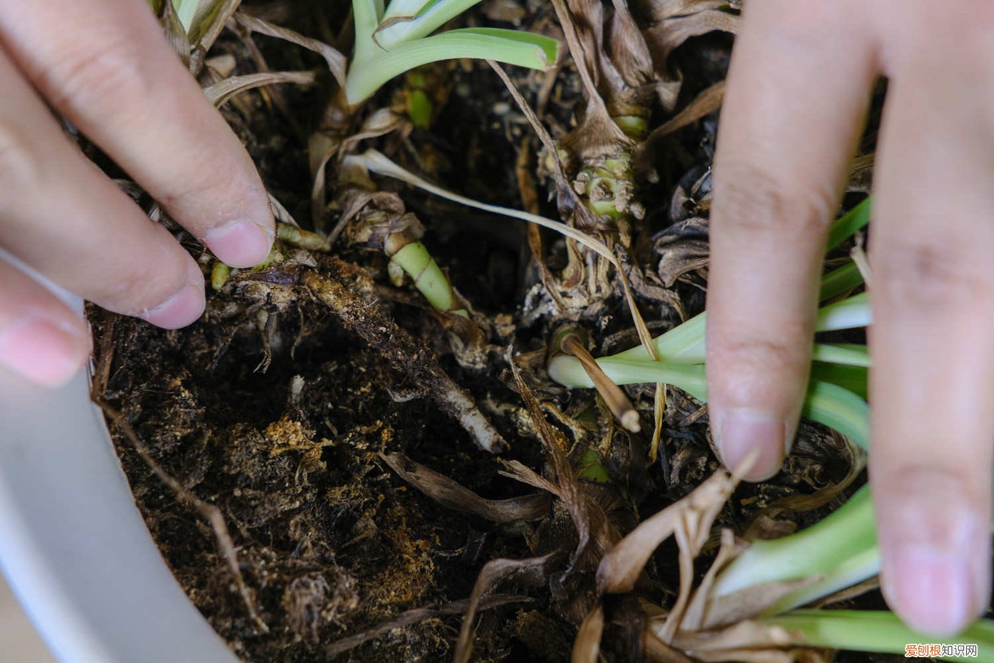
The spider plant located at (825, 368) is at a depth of 15.7 cm.
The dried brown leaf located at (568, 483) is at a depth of 16.1 cm.
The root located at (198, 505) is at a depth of 14.3 cm.
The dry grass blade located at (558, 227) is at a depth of 17.5 cm.
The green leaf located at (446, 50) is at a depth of 16.8 cm.
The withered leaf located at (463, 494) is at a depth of 16.9 cm.
